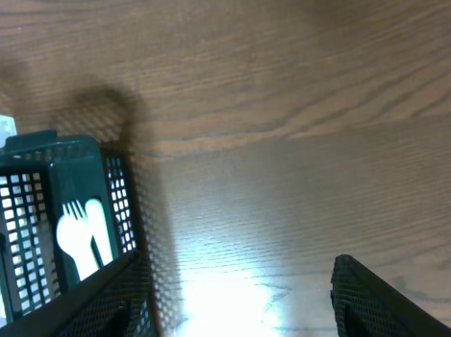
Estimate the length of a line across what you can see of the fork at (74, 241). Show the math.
True size ≈ 4.2 cm
Edges: (59, 246), (91, 236)
Size in the image = √((91 − 59)² + (246 − 236)²) = 34 px
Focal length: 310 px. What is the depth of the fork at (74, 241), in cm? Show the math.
Distance = focal length × true size ÷ size in the image = 310 × 4.2 ÷ 34 = 38.3 cm
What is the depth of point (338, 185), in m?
0.365
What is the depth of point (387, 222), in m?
0.362
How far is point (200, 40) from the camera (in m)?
0.374
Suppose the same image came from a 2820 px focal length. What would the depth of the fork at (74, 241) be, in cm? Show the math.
Distance = focal length × true size ÷ size in the image = 2820 × 4.2 ÷ 34 = 348.4 cm
